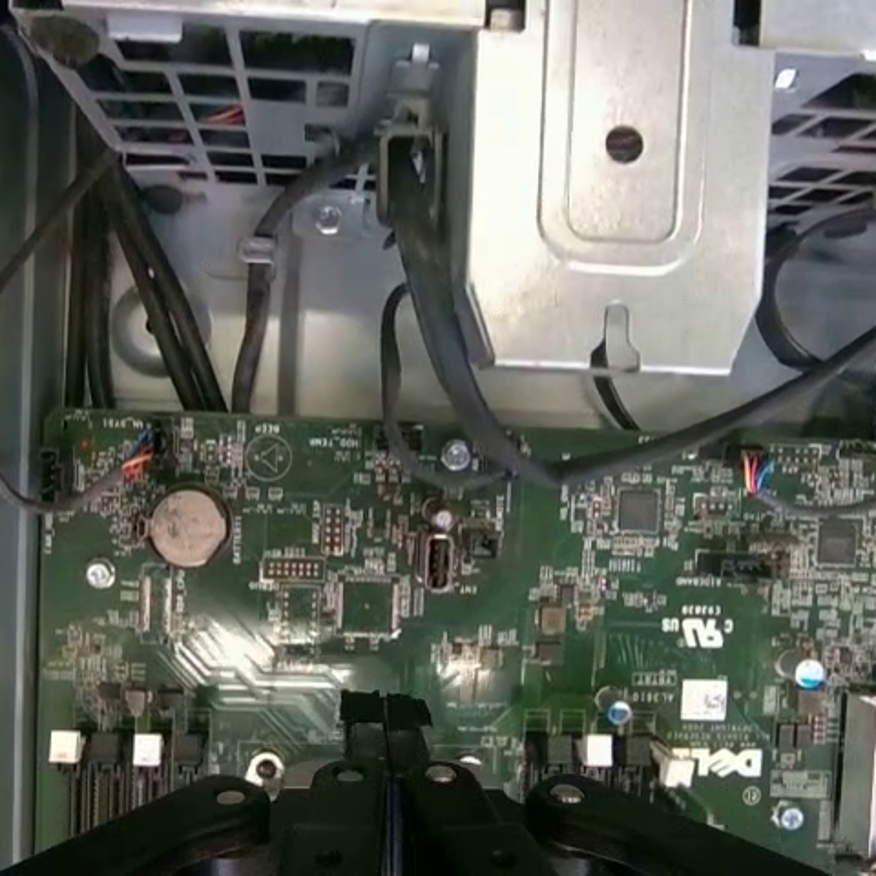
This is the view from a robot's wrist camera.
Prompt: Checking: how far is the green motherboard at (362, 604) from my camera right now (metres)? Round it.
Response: I'd estimate 0.20 metres.

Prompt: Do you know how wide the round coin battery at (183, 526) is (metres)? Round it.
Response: Roughly 0.02 metres.

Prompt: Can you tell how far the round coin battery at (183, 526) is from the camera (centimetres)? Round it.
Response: About 19 centimetres.

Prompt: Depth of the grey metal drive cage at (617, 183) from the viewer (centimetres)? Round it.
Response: 11 centimetres or so.

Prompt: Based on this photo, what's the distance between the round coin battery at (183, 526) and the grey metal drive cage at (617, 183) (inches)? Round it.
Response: 5 inches

